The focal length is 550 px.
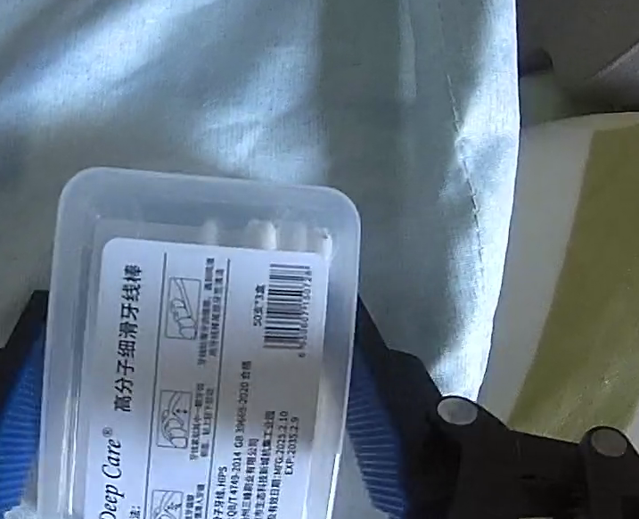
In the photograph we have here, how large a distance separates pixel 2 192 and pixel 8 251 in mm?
14

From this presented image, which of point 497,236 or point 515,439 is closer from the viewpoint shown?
point 515,439

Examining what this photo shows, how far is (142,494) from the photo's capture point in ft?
0.291

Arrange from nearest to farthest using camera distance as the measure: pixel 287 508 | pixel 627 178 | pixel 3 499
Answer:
pixel 3 499
pixel 287 508
pixel 627 178

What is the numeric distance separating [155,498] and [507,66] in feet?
0.365

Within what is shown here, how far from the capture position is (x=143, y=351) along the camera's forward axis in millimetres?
89

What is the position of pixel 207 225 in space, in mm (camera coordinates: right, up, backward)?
(-21, 6, -99)

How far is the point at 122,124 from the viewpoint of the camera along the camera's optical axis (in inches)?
4.63

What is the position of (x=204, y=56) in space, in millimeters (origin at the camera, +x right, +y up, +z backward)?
(-27, 49, -123)

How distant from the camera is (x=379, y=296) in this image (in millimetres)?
127

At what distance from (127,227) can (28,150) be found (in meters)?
0.041

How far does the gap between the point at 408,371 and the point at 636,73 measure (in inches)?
12.18

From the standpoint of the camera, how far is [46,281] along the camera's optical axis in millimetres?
113

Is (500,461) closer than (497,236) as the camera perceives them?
Yes

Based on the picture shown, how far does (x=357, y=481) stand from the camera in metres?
0.123

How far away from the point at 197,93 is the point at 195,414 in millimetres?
74

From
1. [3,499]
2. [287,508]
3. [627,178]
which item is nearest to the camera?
[3,499]

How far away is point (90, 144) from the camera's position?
0.116m

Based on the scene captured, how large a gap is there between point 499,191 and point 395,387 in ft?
0.166

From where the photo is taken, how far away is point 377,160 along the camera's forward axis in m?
0.130

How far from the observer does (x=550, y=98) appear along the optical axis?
1.229 ft

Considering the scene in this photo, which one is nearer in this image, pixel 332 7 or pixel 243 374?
pixel 243 374

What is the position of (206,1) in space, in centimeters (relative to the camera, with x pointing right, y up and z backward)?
(-2.7, 6.4, -12.3)
